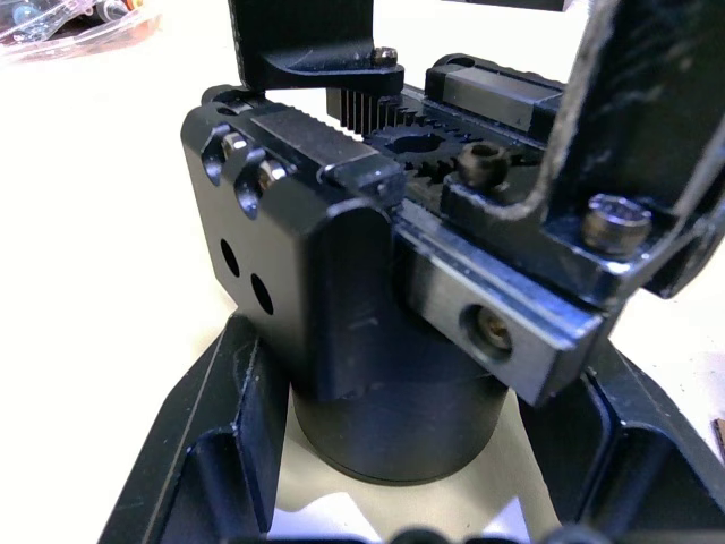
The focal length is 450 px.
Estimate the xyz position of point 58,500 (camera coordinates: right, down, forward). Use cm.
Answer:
(-5.9, 4.4, 8.4)

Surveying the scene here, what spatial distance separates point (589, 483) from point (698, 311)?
0.310 feet

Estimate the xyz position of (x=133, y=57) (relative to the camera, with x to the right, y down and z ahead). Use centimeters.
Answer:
(-17.6, -16.3, 33.5)

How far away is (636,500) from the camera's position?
0.198 feet

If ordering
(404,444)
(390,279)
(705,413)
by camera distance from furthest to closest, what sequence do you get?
(705,413)
(404,444)
(390,279)

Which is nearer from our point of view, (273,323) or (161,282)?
(273,323)

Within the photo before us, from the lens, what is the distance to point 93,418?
0.097 m

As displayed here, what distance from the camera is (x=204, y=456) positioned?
58 mm

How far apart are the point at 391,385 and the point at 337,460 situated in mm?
27

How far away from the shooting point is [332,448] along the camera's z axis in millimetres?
83

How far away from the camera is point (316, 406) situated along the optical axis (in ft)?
0.258

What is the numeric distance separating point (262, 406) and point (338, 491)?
1.28 inches

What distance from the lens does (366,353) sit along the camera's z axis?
0.062 metres

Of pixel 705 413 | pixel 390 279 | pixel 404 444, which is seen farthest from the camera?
pixel 705 413

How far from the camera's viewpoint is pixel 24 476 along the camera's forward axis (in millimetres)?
86

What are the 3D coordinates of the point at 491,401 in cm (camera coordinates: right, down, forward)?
(2.3, 2.4, 7.9)

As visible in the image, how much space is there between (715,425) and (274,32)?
12.4cm

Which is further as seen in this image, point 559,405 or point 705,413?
point 705,413

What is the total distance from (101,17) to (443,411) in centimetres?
39.4

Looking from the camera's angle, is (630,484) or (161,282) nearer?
(630,484)

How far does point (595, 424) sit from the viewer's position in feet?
0.200

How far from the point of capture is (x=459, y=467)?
89mm

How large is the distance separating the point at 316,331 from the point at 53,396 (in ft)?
0.269
